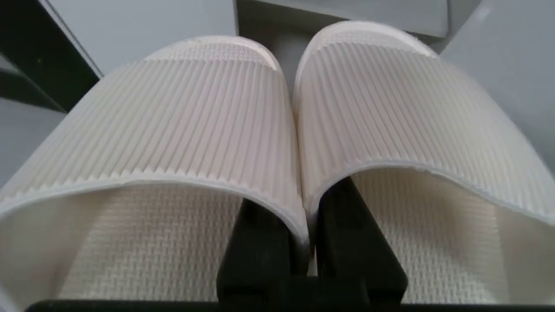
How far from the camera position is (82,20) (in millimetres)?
333

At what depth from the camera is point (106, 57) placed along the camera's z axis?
381mm

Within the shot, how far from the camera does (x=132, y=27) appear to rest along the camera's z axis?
330mm

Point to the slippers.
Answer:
[208, 121]

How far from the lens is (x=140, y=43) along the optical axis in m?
0.351
